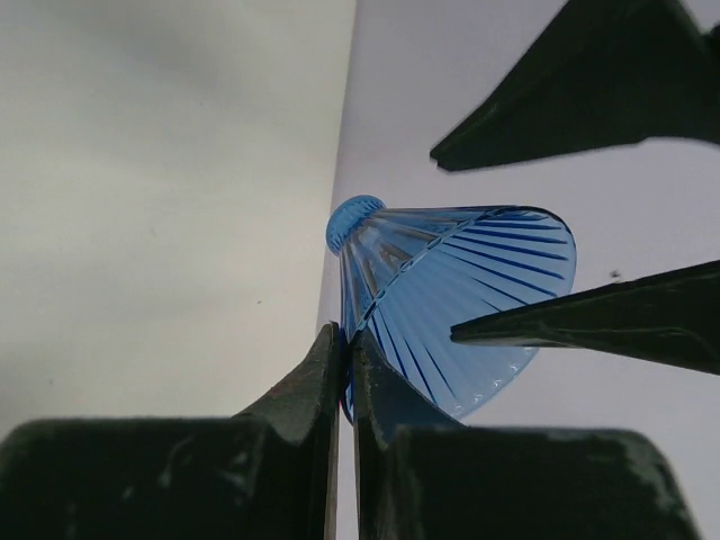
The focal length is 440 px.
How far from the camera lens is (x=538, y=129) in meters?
0.145

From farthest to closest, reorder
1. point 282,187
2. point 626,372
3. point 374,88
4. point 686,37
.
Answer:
point 374,88
point 626,372
point 282,187
point 686,37

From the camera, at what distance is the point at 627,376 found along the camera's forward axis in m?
0.507

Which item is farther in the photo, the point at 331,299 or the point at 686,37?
the point at 331,299

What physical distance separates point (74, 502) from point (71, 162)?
0.866 feet

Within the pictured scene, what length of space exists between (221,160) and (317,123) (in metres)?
0.188

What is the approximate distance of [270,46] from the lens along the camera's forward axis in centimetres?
40.2

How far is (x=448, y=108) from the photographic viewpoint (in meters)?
0.558

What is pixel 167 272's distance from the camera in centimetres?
32.1

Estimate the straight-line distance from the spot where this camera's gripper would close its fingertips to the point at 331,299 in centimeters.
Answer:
47.1

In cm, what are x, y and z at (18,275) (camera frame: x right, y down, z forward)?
(-17.4, 0.1, 22.2)

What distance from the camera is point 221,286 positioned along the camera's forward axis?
385 millimetres

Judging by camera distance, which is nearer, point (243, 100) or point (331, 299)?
point (243, 100)

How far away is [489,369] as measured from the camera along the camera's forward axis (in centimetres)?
16.9

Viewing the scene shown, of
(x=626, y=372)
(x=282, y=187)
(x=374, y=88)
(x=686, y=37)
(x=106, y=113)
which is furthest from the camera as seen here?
(x=374, y=88)

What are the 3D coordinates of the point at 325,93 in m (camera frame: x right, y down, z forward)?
(-0.041, -0.215, 0.525)

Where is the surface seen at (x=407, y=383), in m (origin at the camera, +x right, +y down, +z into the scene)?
(0.010, 0.024, 0.095)

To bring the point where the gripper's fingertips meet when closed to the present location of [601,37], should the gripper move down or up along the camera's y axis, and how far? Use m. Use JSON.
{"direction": "up", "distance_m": 0.083}

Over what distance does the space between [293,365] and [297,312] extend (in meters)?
0.067

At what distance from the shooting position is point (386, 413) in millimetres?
77

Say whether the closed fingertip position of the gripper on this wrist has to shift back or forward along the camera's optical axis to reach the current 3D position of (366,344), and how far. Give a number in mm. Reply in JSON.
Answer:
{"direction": "back", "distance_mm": 29}

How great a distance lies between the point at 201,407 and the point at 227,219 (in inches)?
6.49

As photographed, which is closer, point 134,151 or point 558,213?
point 134,151

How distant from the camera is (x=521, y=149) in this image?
6.04 inches

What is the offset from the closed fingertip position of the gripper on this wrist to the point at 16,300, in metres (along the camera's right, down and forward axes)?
(-0.172, -0.006, 0.074)

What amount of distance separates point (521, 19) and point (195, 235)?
463 millimetres

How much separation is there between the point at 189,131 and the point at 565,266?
27.7 cm
